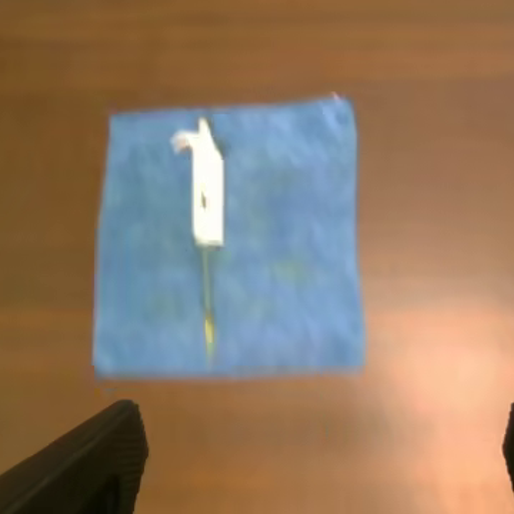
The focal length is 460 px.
Prompt: Distance of the blue cloth at (281, 257) from the gripper fingertips? Give it in cm.
Response: ~42.0 cm

Prompt: My fingers vs the pipette at (206, 193): how far apart, left to right? Give it in cm.
Response: left: 14.4 cm

Prompt: How far does the camera sit from the pipette at (206, 193)? Give it in cm.
Response: ~51.1 cm

